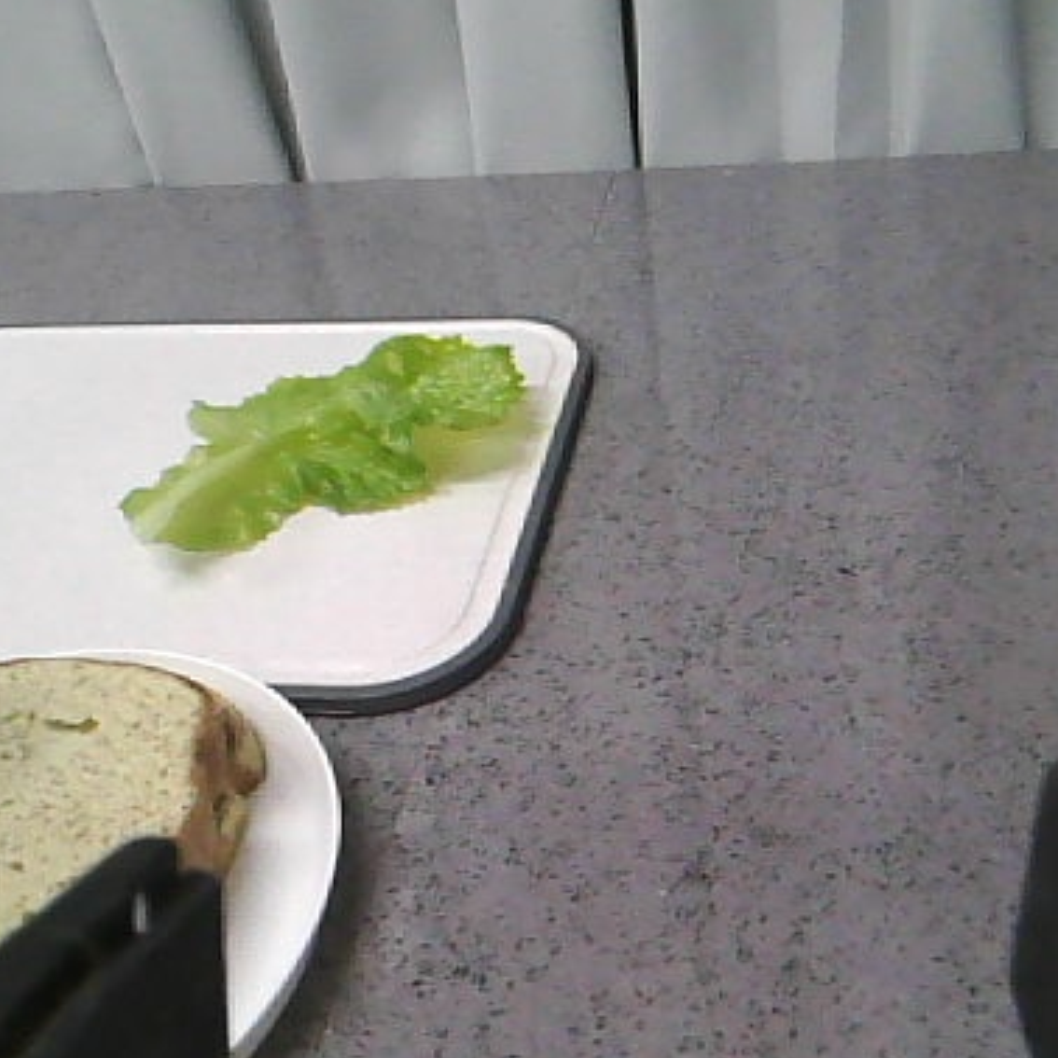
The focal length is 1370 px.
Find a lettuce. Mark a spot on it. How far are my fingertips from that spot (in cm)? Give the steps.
Where the fingertips would meet: pixel (620, 925), depth ~ 11.7 cm
Lettuce: pixel (309, 440), depth ~ 51.1 cm
Forward = object depth - fingertip depth = 51.1 - 11.7 = 39.4 cm
Right of the fingertips ~ -10.5 cm
Down from the fingertips ~ -7.1 cm
Straight-line distance = sqrt(forward**2 + right**2 + down**2) = sqrt(39.4**2 + (-10.5)**2 + (-7.1)**2) = 41.4 cm
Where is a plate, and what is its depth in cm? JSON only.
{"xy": [278, 885], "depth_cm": 34.9}
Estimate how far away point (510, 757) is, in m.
0.395
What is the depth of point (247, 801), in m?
0.363
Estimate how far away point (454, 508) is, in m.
0.491
